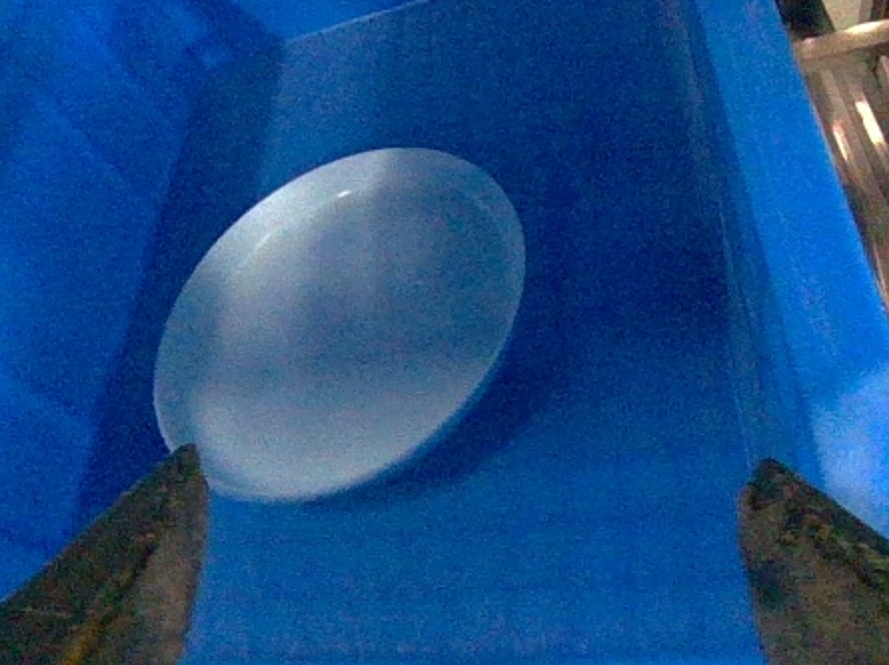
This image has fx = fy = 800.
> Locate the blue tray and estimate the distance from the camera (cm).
(604, 318), 33 cm
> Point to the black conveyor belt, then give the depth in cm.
not in the image
